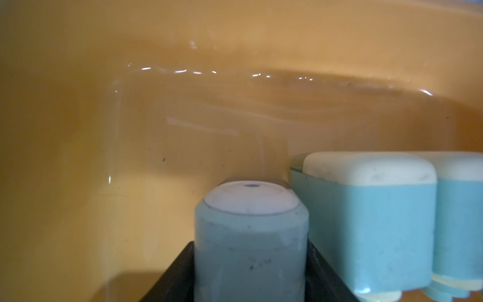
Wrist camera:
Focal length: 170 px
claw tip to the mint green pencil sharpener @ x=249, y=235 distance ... 3.9 cm
